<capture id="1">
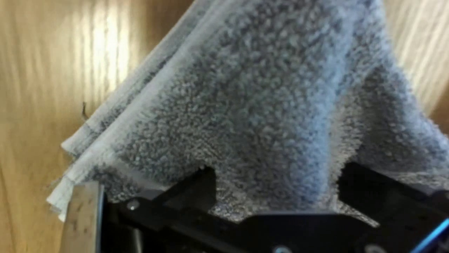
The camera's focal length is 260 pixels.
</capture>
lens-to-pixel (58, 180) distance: 14.1 cm
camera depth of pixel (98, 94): 12.3 cm
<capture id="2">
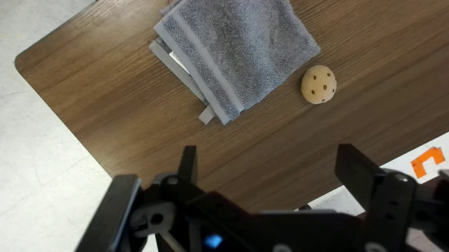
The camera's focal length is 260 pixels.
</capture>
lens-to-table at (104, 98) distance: 38.0 cm
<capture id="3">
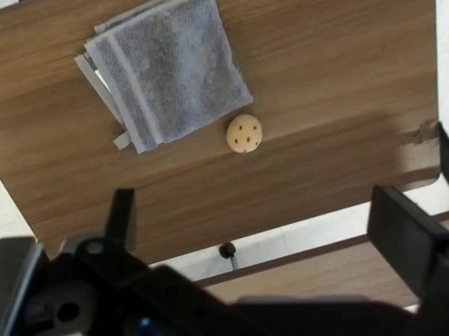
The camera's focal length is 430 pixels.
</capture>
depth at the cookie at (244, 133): 58.4 cm
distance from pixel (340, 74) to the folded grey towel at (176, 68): 22.1 cm
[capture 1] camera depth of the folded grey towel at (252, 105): 10.3 cm
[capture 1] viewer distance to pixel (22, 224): 15.1 cm
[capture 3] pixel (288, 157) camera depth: 64.5 cm
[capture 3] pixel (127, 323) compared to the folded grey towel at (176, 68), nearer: pixel (127, 323)
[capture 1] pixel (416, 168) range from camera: 12.6 cm
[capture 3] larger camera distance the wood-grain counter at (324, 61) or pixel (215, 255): pixel (215, 255)
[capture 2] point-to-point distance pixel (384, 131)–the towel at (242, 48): 26.8 cm
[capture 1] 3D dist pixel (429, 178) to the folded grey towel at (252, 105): 9.8 cm
